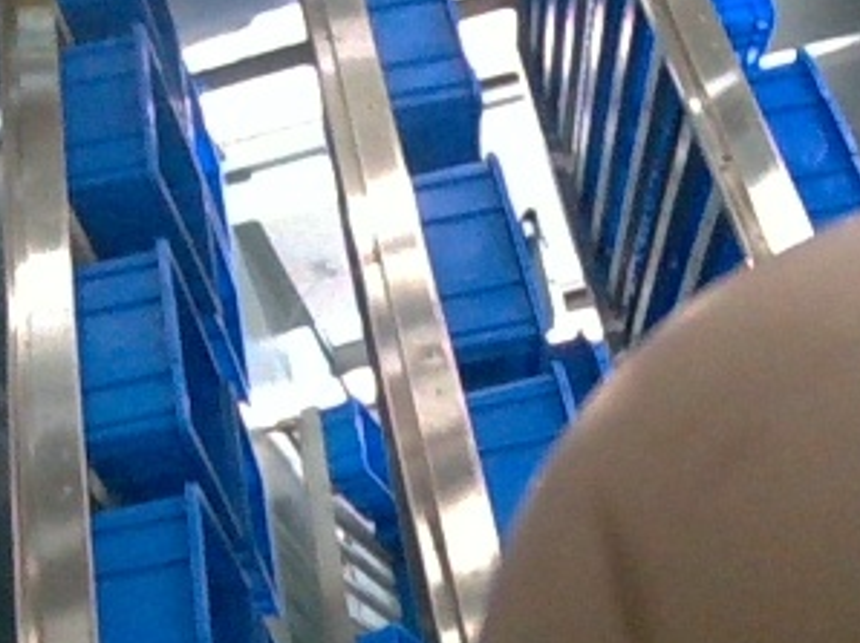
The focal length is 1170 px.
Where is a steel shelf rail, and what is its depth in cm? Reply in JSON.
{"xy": [396, 258], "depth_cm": 172.1}
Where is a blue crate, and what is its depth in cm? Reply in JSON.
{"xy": [497, 304], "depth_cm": 170.5}
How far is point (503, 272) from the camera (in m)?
1.734
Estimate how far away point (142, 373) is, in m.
1.727
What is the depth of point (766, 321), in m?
0.077
